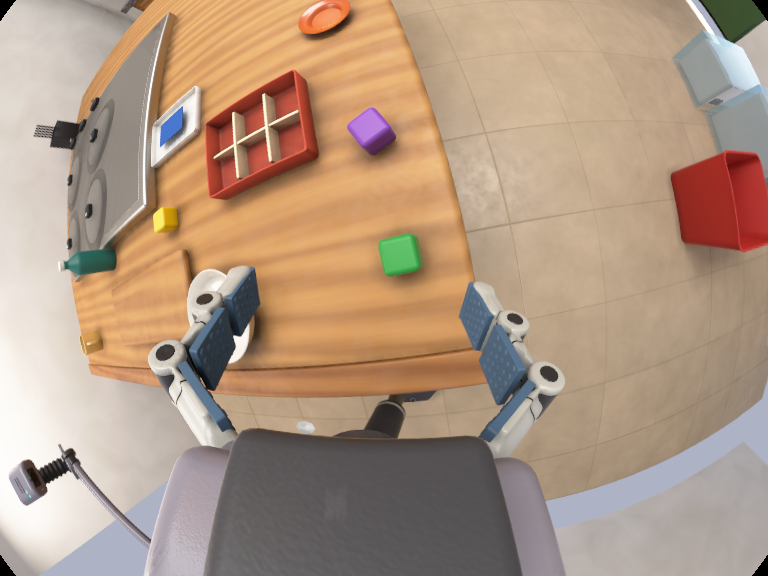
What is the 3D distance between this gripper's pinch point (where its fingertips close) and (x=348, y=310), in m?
0.302

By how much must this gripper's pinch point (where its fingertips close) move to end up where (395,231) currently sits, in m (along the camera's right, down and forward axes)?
(0.028, -0.083, 0.261)

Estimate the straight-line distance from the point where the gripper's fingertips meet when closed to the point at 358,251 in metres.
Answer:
0.286

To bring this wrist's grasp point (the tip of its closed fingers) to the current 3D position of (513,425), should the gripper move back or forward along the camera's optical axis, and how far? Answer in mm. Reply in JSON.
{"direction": "back", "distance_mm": 71}

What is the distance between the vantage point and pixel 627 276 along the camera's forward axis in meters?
1.032

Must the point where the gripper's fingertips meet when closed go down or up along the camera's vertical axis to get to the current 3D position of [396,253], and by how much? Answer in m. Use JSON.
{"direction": "up", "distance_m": 0.046}

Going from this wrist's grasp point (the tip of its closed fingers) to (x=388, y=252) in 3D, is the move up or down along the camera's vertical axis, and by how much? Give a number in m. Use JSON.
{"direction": "up", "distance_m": 0.047}

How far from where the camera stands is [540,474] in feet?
4.203

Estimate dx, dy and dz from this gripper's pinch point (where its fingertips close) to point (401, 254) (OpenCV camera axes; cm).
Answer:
(3.3, -4.4, 21.3)

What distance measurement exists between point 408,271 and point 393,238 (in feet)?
0.151

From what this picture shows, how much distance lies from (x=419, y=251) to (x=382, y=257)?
50 millimetres

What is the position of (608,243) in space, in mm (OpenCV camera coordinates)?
(1079, -214, 1042)

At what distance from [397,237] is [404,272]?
0.045 m

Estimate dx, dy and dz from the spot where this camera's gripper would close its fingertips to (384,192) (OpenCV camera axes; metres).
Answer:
(0.012, -0.141, 0.256)

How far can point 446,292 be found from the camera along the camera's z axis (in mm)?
395

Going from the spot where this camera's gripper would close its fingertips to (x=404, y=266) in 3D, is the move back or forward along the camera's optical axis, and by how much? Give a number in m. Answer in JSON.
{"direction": "forward", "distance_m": 0.214}

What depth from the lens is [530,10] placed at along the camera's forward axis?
2.922ft

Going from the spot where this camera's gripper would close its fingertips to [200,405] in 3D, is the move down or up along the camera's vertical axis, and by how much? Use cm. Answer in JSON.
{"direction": "down", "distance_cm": 3.1}

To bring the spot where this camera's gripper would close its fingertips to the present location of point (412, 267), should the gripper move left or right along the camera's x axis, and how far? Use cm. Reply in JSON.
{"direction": "right", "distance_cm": 4.7}

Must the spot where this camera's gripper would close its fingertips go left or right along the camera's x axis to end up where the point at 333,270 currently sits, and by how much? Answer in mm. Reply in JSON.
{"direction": "left", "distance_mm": 67}
